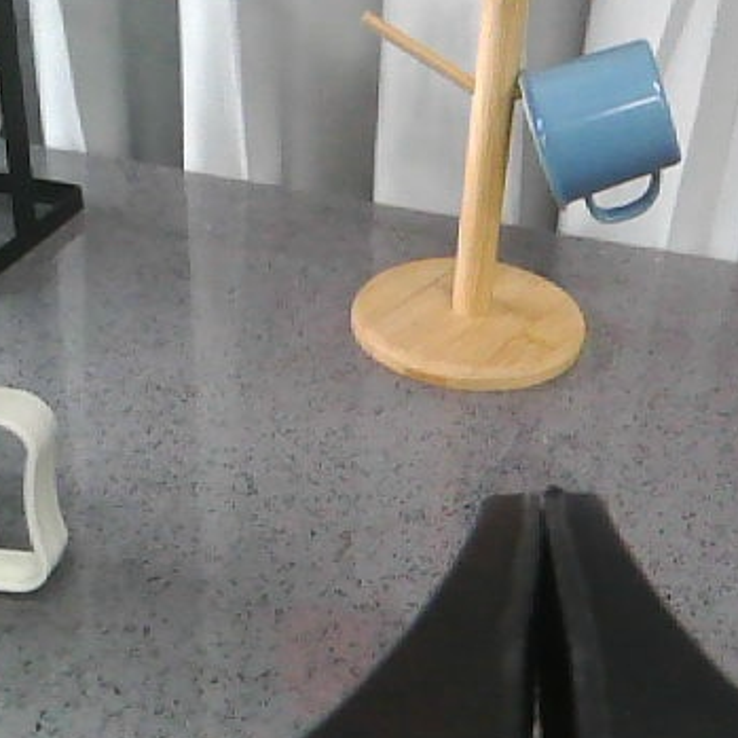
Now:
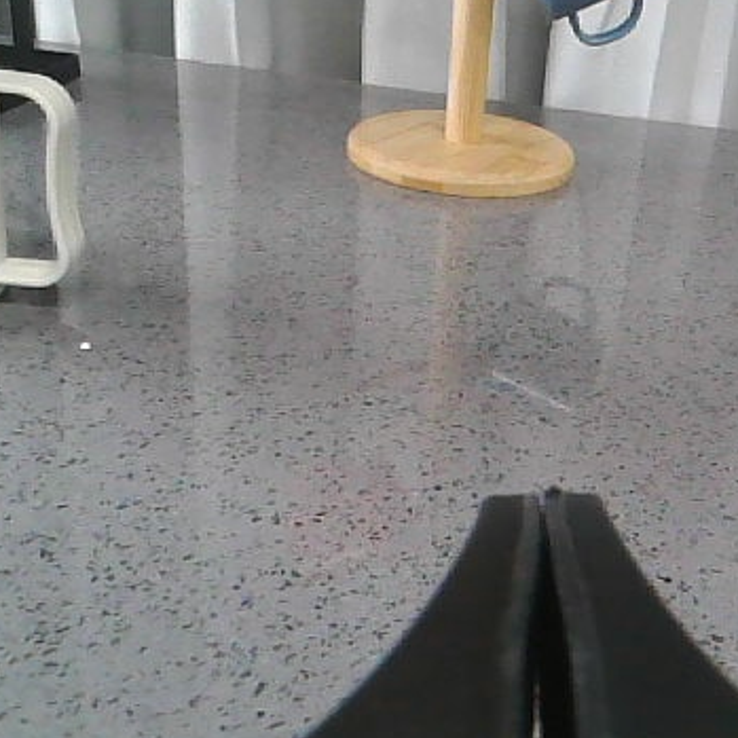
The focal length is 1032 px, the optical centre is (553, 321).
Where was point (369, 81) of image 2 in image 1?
[380, 200]
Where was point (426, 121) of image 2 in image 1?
[434, 278]
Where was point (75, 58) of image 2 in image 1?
[77, 188]
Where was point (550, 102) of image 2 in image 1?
[566, 228]
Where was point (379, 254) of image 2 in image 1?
[375, 494]
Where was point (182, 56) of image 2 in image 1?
[190, 167]
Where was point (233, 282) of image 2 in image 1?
[222, 548]
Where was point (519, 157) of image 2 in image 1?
[527, 337]
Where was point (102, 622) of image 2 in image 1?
out of view
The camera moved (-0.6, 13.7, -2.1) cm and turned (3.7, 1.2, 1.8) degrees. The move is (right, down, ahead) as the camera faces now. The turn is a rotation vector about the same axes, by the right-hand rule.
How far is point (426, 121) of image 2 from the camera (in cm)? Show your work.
Match in image 1: (434, 278)
Lens distortion: small
With the camera's turn undone = (434, 278) rotated by (-3.7, -1.2, -1.8) degrees = (412, 349)
Shift in y = 349 - 121 = 228 px
Pixels from centre = 349 - 321 = 28 px
Depth = (focal length * move down - pixels from centre * move ahead) / shift = (1032 * 13.7 - 28 * (-2.1)) / 228 = (14138.4 - (-58.8)) / 228 = 14197.2 / 228 = 62.3 cm
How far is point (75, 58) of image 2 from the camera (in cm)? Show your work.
Match in image 1: (77, 188)
Lens distortion: small
With the camera's turn undone = (77, 188) rotated by (-3.7, -1.2, -1.8) degrees = (50, 270)
Shift in y = 270 - 58 = 212 px
Pixels from centre = 270 - 321 = -51 px
Depth = (focal length * move down - pixels from centre * move ahead) / shift = (1032 * 13.7 - (-51) * (-2.1)) / 212 = (14138.4 - 107.1) / 212 = 14031.3 / 212 = 66.2 cm
